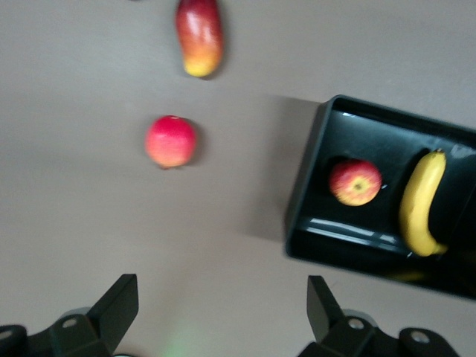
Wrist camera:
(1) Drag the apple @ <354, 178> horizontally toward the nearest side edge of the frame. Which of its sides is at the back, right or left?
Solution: Left
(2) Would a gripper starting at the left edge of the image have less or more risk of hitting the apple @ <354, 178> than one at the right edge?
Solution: Less
